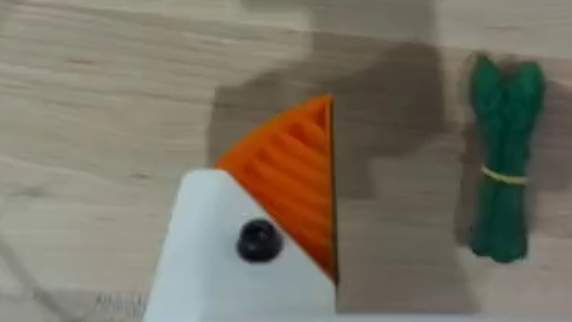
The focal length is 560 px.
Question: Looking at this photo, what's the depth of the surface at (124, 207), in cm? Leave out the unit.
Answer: 27.6

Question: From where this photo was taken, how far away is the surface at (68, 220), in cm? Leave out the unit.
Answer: 27.9

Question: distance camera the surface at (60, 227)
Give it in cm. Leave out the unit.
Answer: 28.0

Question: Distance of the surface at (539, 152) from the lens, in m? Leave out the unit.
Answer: 0.270

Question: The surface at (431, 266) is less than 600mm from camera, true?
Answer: Yep.

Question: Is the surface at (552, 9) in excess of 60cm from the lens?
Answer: Nope.

